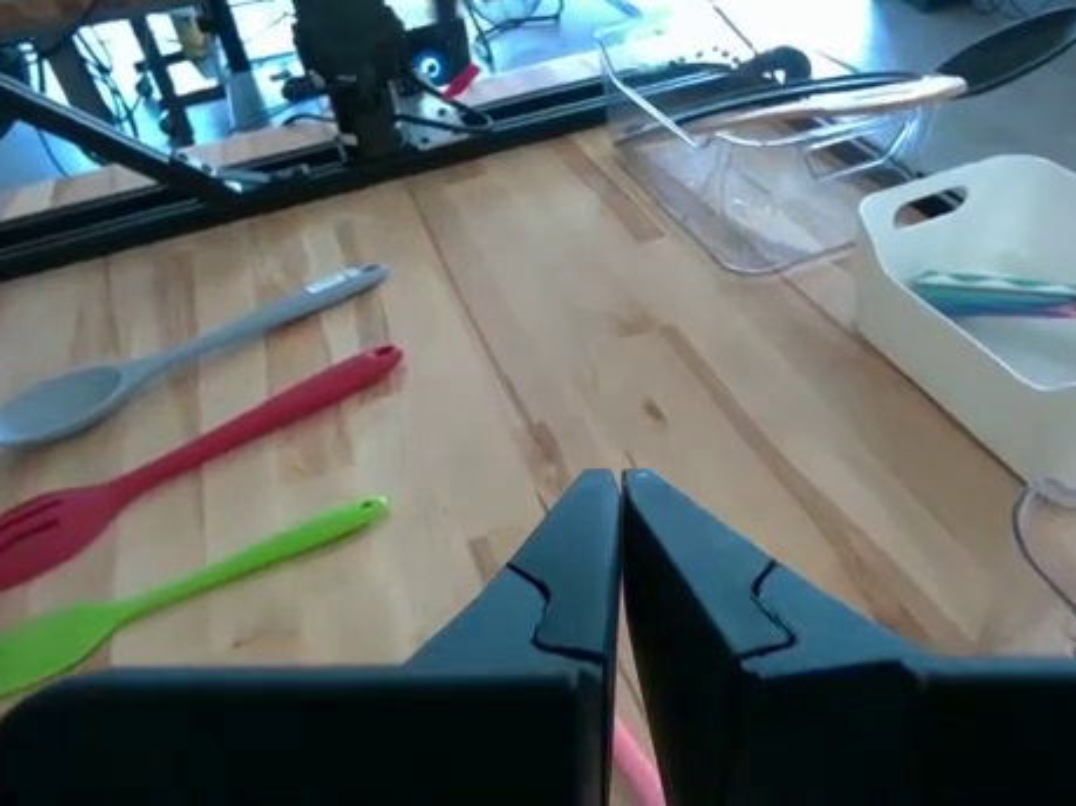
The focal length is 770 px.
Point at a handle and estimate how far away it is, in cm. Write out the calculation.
Position in the image: (336, 523)
Opposite edges: (126, 615), (385, 501)
Span in the image = √((385 - 126)² + (615 - 501)²) = 283 px
True span ≈ 13.8 cm
Depth = focal length · true span / span in the image = 770 · 13.8 / 283 = 37.5 cm
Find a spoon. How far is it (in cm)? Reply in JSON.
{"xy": [64, 404], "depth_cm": 49.7}
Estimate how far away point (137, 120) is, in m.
2.514
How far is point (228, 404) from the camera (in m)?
0.492
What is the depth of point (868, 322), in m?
0.471
